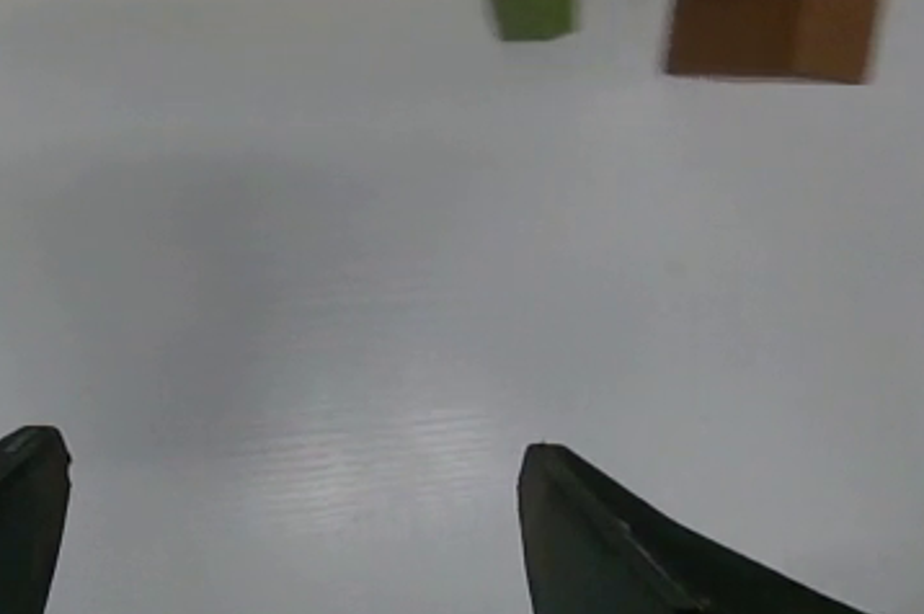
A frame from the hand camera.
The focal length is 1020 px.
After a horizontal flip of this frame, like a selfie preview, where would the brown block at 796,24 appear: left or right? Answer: left
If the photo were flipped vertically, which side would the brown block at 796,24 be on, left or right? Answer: right
